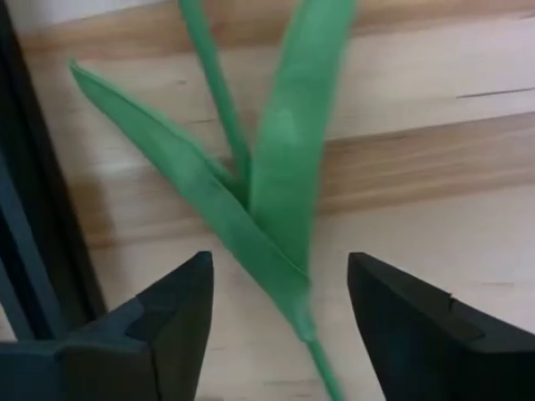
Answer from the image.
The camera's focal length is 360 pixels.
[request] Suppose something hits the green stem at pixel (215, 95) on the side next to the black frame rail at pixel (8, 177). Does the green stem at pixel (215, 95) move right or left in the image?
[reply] right
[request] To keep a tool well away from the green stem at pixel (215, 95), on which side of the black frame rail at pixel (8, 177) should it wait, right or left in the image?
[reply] left
